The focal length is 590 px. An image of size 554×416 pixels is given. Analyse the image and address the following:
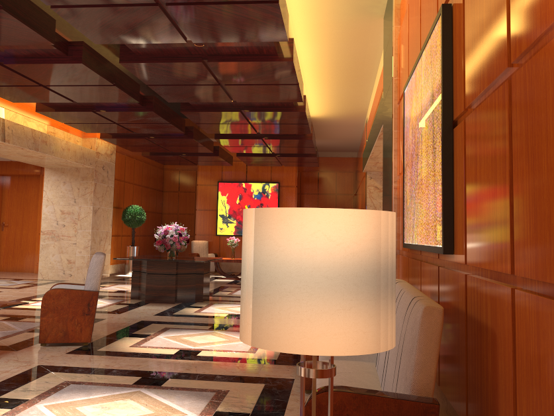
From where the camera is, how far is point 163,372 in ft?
16.9

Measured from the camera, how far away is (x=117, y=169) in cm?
1674

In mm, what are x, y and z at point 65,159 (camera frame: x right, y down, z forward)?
(-4659, -1069, 12776)

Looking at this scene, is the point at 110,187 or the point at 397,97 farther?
the point at 110,187

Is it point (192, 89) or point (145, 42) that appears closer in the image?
point (145, 42)

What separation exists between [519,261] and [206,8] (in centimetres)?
408

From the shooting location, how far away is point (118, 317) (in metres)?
8.30

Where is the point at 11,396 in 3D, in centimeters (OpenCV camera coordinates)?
(-193, 137, 430)

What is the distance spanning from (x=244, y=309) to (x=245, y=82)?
7.01 meters

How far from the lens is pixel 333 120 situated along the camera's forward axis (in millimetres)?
15108

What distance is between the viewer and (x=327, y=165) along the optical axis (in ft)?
68.0

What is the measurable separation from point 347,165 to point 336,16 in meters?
13.0

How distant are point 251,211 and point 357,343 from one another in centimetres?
33

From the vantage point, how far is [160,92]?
28.3 feet

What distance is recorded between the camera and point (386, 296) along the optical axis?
119 cm

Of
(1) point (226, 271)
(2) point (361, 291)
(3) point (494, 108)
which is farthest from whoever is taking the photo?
(1) point (226, 271)

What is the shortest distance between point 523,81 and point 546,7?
301mm

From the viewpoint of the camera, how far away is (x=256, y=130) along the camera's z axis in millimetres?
11889

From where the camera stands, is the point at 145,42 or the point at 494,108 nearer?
the point at 494,108

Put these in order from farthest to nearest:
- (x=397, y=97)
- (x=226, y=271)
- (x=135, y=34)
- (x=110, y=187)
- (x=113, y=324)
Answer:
1. (x=226, y=271)
2. (x=110, y=187)
3. (x=113, y=324)
4. (x=397, y=97)
5. (x=135, y=34)

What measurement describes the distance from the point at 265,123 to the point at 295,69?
11.9 ft

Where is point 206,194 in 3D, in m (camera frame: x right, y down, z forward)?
(-2.26, -0.44, 18.86)

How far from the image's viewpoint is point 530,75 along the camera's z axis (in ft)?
6.60
